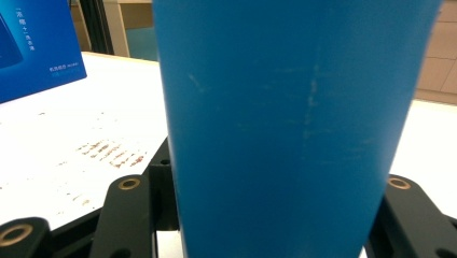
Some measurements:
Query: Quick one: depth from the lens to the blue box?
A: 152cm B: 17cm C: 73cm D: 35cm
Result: D
